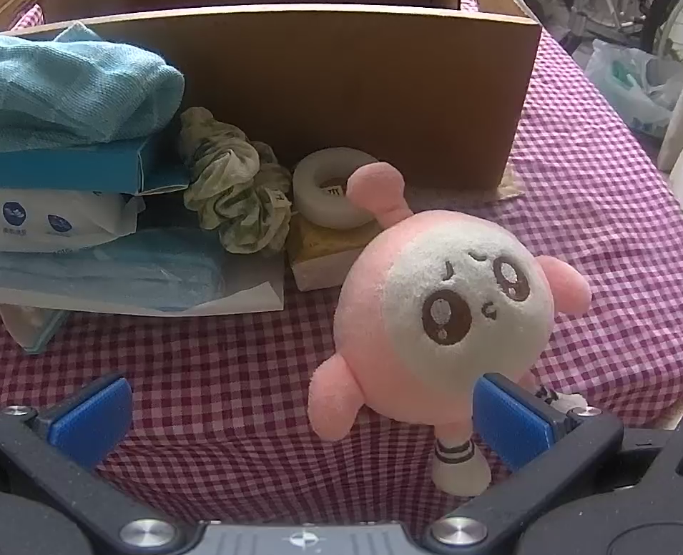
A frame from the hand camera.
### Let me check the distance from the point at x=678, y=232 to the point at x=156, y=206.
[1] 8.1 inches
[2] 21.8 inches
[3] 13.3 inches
3

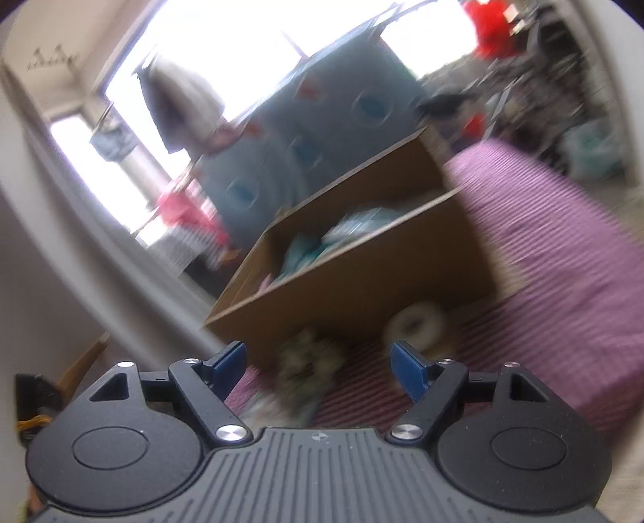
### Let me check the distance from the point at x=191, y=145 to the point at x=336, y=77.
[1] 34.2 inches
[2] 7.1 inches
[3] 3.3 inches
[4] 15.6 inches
1

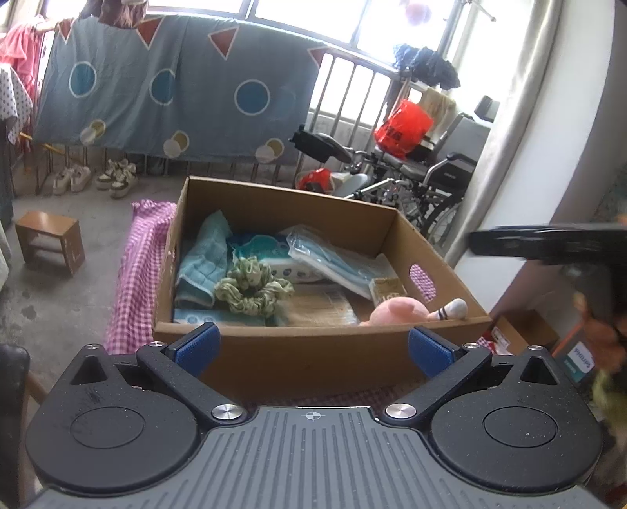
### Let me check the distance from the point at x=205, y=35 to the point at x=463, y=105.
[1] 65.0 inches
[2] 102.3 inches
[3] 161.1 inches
1

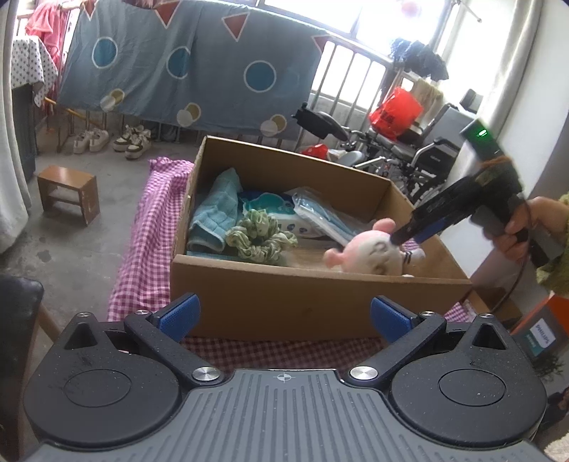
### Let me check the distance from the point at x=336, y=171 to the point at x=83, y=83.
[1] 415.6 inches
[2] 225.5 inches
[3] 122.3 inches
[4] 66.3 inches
4

